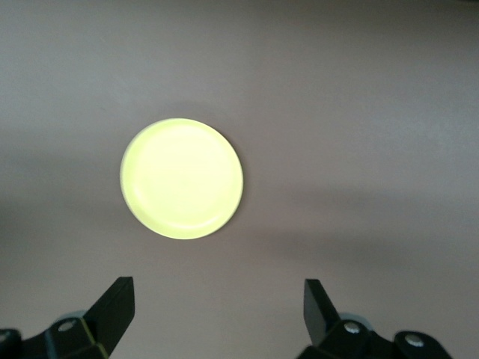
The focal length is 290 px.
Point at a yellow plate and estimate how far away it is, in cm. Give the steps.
Position in the image: (182, 173)
Endpoints: (120, 178), (242, 178)
Apparent size = 242 - 120 = 122 px
Real size ≈ 19.0 cm
Depth = focal length · real size / apparent size = 290 · 19.0 / 122 = 45.2 cm
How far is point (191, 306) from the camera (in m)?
0.491
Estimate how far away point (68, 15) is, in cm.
42.8
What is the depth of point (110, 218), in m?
0.474
